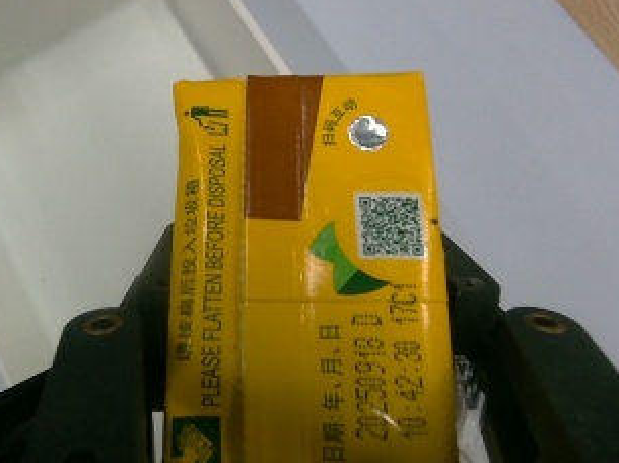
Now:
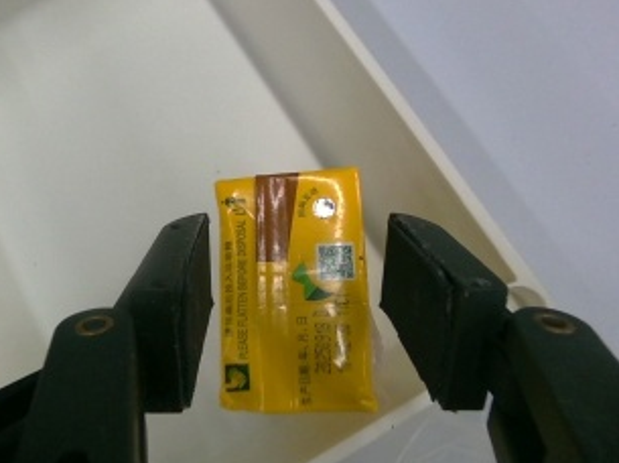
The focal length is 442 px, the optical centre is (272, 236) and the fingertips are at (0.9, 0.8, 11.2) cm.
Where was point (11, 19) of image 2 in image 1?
[20, 62]
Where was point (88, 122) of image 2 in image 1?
[89, 152]
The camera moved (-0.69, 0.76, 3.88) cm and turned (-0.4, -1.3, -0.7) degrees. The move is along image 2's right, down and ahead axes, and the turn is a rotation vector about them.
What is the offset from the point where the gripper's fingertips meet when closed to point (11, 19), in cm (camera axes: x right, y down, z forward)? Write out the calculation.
Match in image 1: (20, 62)
Lens distortion: small
With the camera's turn undone = (20, 62) rotated by (0.4, 1.3, 0.7) degrees = (35, 58)
Shift in y = 58 − 19 = 39 px
Pixels from centre = 58 − 236 = -178 px
Depth = (focal length × move down − pixels from centre × move ahead) / shift = (442 × 0.76 − (-178) × 3.88) / 39 = (335.92 − (-690.64)) / 39 = 1026.56 / 39 = 26.3 cm
Right of the camera ≈ -15.7 cm
Down from the camera ≈ -13.1 cm
Offset = (right, down, depth) − fingertips = (-15.7, -13.1, 26.3) − (0.9, 0.8, 11.2) = (-16.6, -13.9, 15.1) cm
Between the fingers? no
